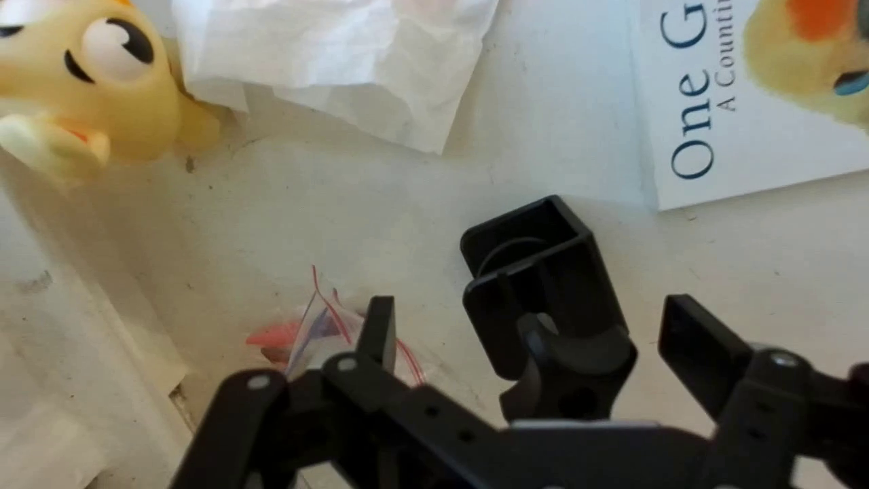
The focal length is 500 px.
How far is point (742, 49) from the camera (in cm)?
20.7
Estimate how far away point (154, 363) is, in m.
0.263
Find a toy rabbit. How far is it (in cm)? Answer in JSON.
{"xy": [98, 104], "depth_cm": 14.5}
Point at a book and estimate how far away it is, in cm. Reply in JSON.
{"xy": [752, 65], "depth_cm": 20.9}
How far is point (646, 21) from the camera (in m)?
0.206
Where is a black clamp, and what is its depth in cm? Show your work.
Pixel: (541, 303)
Edges: (481, 342), (614, 294)
Apparent size = √((614 - 481)² + (342 - 294)²) = 141 px
Actual size ≈ 5.3 cm
Depth = focal length × actual size / apparent size = 500 × 5.3 / 141 = 18.8 cm
